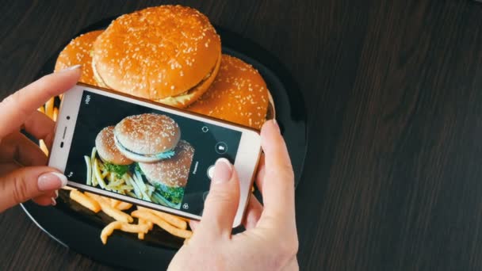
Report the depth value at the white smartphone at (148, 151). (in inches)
Depth: 18.5 inches.
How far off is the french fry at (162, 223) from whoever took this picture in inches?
Roughly 20.4 inches.
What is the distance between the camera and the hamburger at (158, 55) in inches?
20.6 inches, roughly.
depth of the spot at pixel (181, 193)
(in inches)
Close to 18.7 inches.
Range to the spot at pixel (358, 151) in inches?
About 23.1 inches.
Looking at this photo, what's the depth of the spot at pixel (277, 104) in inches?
Roughly 22.5 inches from the viewpoint.
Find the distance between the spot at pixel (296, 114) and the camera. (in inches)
22.3 inches.
